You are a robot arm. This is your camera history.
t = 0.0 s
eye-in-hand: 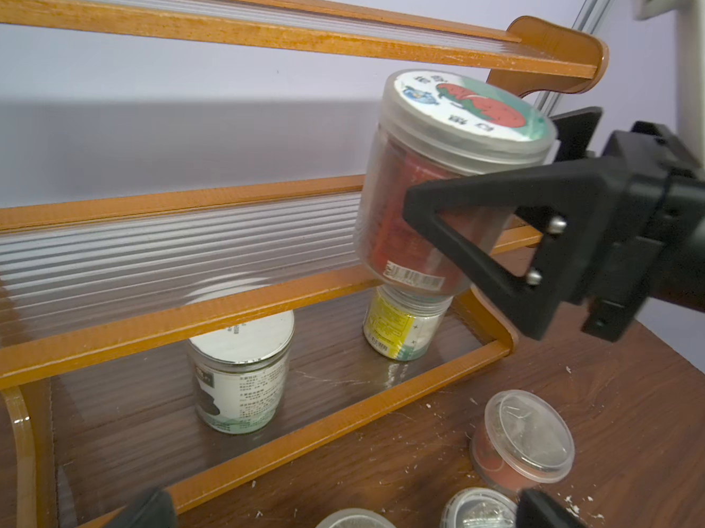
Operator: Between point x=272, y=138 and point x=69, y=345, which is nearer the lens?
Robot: point x=69, y=345
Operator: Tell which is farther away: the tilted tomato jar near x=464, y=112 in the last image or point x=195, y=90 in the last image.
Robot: point x=195, y=90 in the last image
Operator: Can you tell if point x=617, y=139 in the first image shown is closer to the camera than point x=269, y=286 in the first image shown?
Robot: Yes.
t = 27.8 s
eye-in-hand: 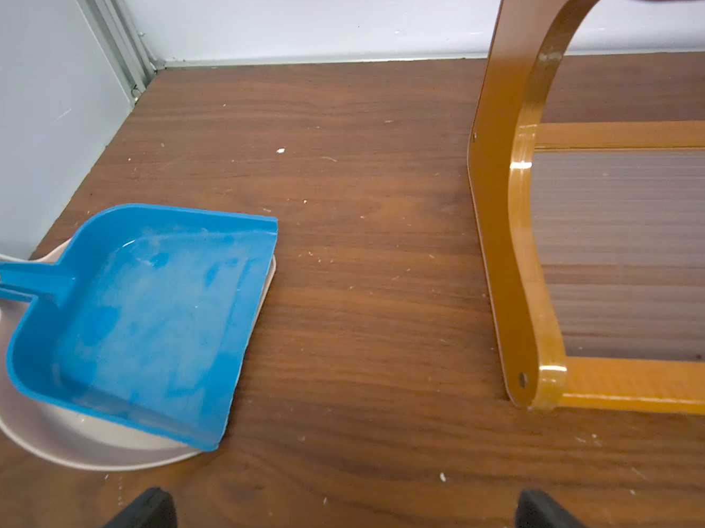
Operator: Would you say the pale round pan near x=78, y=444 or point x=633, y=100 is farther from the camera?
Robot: point x=633, y=100
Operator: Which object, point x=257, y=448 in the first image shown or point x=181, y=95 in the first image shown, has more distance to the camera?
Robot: point x=181, y=95 in the first image shown
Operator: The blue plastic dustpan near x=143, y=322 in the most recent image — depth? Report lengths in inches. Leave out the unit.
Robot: 7.9
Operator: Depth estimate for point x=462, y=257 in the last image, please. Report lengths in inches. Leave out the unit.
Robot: 8.9
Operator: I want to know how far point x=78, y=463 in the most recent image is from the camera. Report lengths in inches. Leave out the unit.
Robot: 5.9
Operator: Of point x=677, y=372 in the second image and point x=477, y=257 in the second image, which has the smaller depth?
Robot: point x=677, y=372 in the second image
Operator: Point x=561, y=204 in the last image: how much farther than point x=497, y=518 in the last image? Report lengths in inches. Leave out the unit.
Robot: 3.9
